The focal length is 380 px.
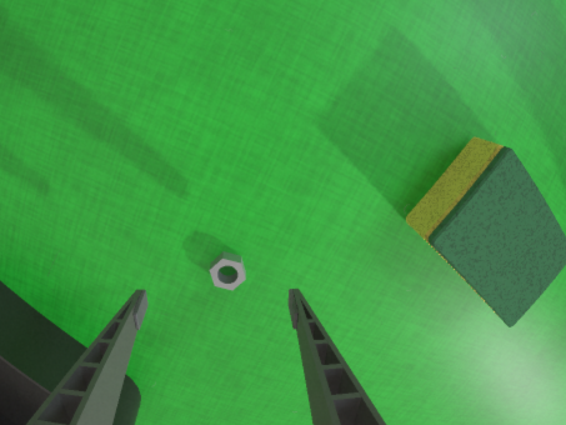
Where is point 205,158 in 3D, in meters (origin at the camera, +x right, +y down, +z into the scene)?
(-0.036, -0.025, 0.170)

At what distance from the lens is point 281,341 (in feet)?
0.685

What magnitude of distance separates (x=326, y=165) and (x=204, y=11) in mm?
91

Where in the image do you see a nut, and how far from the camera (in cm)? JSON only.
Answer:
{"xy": [226, 279], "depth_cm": 18.7}

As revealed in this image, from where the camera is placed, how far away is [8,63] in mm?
141

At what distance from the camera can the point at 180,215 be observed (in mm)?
178

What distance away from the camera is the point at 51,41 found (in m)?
0.142

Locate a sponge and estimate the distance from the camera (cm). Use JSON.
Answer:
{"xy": [494, 229], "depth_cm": 16.1}

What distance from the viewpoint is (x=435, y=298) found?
0.211 m

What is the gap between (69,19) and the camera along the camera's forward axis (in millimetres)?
139

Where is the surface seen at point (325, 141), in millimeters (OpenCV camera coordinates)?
(20, -33, 173)

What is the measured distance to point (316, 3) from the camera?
15.1 centimetres

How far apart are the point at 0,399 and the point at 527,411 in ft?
1.525

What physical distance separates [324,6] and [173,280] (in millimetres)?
154

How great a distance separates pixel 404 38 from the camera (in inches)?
6.30
